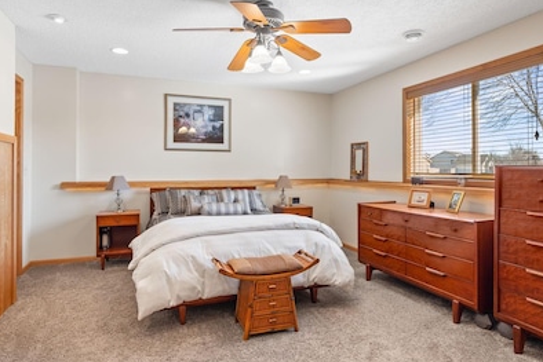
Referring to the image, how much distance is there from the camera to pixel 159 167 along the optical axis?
506 cm

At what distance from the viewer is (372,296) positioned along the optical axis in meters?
3.38

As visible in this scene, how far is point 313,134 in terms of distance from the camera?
19.4 ft

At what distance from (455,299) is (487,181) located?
45.5 inches

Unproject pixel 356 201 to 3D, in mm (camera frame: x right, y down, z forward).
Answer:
(1253, 293, 5199)

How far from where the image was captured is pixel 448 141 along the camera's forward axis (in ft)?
12.2

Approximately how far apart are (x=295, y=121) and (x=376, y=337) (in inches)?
153

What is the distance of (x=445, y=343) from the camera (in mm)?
2503

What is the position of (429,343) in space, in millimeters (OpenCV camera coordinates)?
(1103, 1129, 2498)

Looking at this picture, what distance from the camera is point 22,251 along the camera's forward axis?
4178 millimetres

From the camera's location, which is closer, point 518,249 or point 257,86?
point 518,249

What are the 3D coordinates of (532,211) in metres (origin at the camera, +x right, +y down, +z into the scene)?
(1.72, 0.19, 2.31)

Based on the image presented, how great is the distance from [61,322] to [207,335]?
1.19 m

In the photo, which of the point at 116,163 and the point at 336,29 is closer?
the point at 336,29

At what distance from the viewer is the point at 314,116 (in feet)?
19.4

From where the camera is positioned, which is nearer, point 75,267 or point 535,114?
point 535,114

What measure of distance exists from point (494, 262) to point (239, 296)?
6.30ft

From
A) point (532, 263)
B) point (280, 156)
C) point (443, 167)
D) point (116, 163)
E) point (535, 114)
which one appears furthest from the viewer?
point (280, 156)

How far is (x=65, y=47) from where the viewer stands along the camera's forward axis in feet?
12.2

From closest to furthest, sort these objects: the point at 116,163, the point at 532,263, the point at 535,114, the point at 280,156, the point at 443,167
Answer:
the point at 532,263 < the point at 535,114 < the point at 443,167 < the point at 116,163 < the point at 280,156

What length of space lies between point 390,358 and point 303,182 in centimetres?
364

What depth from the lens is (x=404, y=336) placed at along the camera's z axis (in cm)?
260

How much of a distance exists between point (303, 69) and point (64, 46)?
2.70 metres
